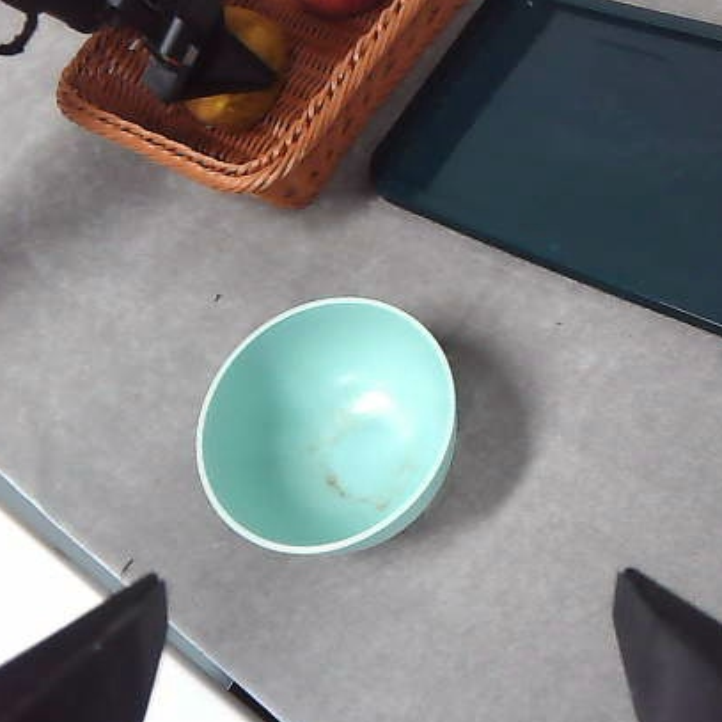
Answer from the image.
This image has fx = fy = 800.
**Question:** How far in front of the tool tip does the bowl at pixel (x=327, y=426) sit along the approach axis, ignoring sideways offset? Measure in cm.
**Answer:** 27.3

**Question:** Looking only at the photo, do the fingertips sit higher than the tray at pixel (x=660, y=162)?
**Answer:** No.

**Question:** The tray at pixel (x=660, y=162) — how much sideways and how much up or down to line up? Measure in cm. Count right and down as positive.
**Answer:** [13.7, -4.0]

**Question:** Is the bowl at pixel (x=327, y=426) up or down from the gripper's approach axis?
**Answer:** down

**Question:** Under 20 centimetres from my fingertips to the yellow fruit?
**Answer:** No.

